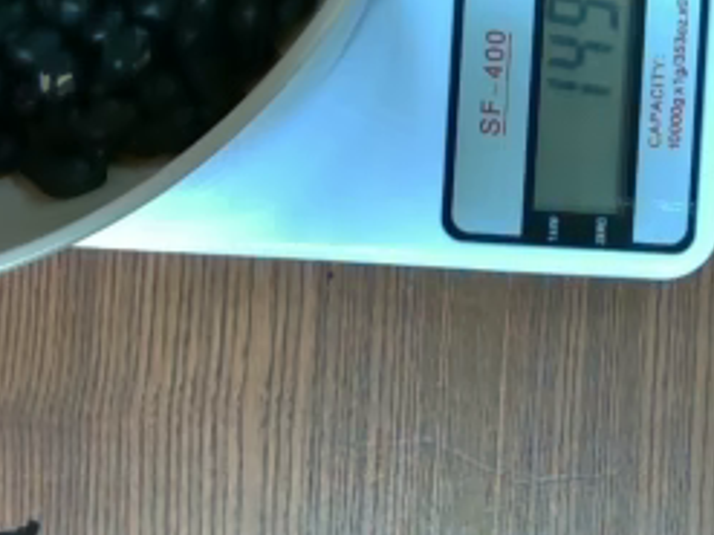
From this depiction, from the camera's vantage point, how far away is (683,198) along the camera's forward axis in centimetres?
19.6

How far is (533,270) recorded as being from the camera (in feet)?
0.648

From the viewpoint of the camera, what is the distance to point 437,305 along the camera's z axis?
0.719ft

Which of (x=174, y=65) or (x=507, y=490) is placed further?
(x=507, y=490)

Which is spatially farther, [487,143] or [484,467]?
[484,467]

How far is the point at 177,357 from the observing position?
0.746ft

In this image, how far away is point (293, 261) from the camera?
0.223 meters

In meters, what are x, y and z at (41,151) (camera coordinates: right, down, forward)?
(-0.055, -0.021, 0.178)

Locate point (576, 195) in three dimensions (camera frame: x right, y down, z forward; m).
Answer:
(0.047, -0.015, 0.197)

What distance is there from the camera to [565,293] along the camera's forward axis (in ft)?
0.707

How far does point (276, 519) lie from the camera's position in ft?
0.743

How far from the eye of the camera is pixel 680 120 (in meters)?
0.195

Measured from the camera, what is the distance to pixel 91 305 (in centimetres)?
22.9

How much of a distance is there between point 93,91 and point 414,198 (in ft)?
0.213

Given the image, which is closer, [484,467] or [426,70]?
[426,70]

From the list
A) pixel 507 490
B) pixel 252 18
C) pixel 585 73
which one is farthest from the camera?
pixel 507 490

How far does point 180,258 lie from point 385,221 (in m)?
0.055

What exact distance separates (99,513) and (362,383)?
6.9 cm

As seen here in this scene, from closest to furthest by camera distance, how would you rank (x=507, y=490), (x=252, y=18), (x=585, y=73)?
1. (x=252, y=18)
2. (x=585, y=73)
3. (x=507, y=490)

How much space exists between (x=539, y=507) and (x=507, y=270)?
0.200 ft

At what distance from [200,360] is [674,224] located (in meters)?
0.113

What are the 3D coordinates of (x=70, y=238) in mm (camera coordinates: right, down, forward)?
(-35, -4, 123)

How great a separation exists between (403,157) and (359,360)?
52mm
